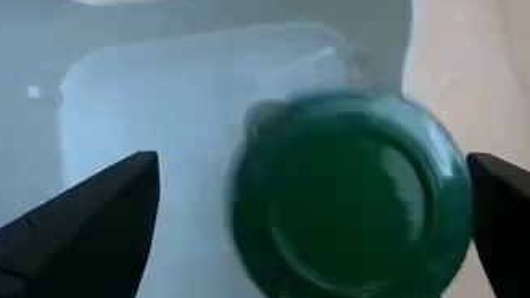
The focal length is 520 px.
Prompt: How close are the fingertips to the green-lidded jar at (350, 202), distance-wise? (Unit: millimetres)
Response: Around 20 mm to the green-lidded jar at (350, 202).

